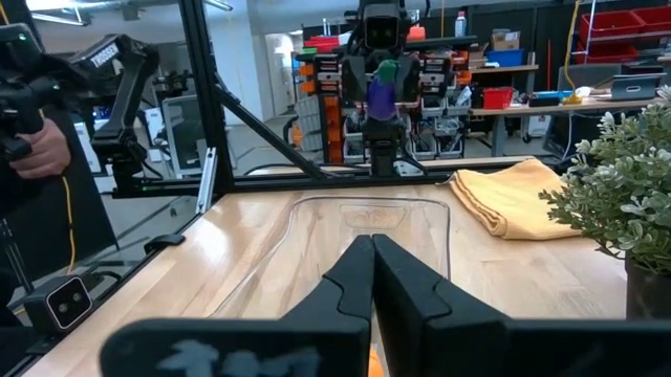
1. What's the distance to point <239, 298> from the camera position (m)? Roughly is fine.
0.39
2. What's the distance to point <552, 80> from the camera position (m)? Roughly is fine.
3.36
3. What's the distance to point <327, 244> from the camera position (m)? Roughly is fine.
0.50
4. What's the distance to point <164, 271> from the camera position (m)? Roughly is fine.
0.46
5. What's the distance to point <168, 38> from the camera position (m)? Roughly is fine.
3.78
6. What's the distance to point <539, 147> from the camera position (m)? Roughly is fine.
3.21
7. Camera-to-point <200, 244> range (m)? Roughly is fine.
0.53
